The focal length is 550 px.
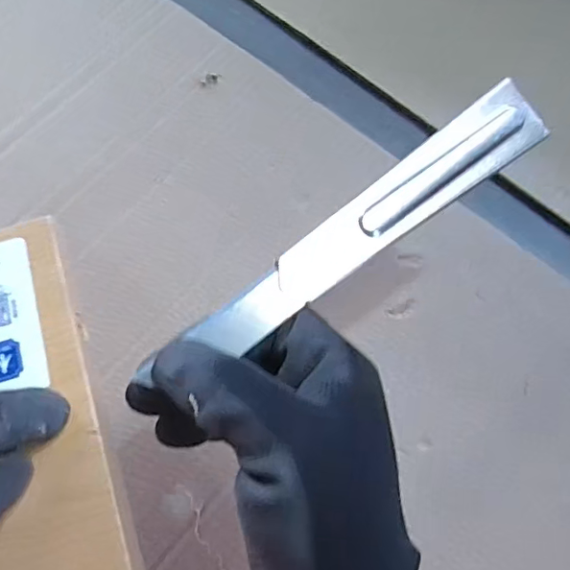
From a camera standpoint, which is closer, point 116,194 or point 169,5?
point 116,194

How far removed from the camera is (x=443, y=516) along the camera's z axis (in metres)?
0.289

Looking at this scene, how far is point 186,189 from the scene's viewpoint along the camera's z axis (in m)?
0.353

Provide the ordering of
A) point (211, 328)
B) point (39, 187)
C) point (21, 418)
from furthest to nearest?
point (39, 187) → point (211, 328) → point (21, 418)

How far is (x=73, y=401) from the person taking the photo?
0.651 feet

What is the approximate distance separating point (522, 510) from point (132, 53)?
374mm

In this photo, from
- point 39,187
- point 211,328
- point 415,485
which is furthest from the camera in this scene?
point 39,187

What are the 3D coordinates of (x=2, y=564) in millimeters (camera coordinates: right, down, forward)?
(-92, 91, 180)

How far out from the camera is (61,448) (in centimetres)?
19.2

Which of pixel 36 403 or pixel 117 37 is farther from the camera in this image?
pixel 117 37

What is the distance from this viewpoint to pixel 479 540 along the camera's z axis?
285 mm

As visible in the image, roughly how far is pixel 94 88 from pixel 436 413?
0.993 feet

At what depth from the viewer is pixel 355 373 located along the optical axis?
0.643 ft

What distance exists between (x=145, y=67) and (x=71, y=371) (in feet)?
0.835

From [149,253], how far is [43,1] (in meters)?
0.216

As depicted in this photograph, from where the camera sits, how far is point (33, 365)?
0.665 ft

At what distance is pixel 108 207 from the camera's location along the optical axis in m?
0.346

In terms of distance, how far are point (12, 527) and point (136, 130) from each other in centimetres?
25.7

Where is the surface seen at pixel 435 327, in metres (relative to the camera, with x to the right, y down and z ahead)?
(0.087, 0.025, 0.320)

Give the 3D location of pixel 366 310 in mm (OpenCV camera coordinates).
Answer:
(47, 15, 322)

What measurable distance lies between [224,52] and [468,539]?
1.110 feet

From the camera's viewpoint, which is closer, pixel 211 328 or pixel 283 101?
pixel 211 328

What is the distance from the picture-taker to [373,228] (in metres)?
0.223
